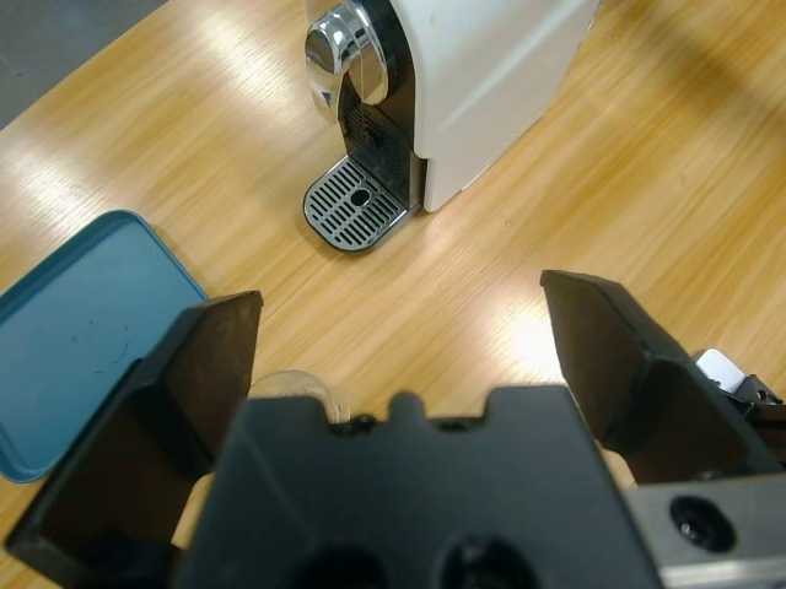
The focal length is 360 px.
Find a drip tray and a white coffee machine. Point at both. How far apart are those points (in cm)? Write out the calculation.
Drip tray: pixel (348, 207), depth ≈ 34.1 cm
White coffee machine: pixel (432, 85), depth ≈ 20.0 cm
Difference in the image plane ≈ 7.1 cm
Depth difference = 34.1 - 20.0 = 14.1 cm
Total distance = √(difference in the image plane² + depth difference²) = √(7.1² + 14.1²) = 15.8 cm
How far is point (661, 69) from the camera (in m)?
0.396
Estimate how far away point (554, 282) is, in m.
0.116
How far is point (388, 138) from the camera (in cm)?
26.6
